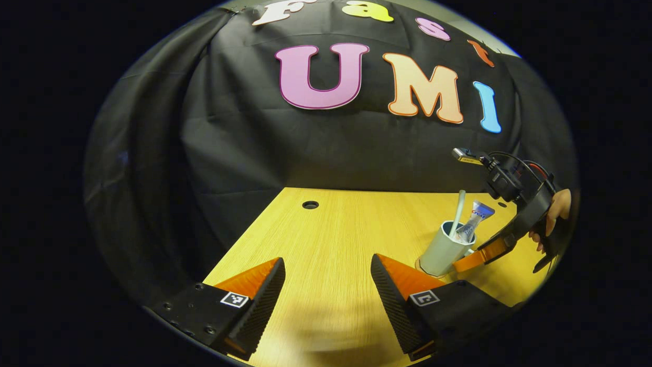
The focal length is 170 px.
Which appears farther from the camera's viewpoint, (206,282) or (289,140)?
(289,140)

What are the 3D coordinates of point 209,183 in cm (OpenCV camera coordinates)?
(-48.8, -0.1, 58.4)

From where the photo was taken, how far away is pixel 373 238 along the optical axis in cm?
37.2

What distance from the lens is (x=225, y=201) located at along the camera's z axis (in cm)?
62.1

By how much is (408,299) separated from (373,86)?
60.3 centimetres

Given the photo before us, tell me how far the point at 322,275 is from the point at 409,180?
519 millimetres

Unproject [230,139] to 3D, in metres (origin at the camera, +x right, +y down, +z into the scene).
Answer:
(-0.350, -0.186, 0.528)

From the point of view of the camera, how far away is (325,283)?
24.5 cm

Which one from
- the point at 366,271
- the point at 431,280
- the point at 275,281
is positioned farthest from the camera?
the point at 366,271

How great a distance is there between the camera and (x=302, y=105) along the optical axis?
0.492m

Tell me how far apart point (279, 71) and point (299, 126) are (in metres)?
0.248

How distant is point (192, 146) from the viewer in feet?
1.675

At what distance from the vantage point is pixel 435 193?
61.6cm

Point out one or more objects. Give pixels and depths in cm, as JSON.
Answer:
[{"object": "cup", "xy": [444, 251], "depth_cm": 21.4}]

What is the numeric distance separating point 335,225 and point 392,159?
0.346 meters

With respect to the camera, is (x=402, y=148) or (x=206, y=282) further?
(x=402, y=148)

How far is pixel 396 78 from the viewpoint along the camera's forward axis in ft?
1.436

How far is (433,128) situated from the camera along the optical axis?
0.508m
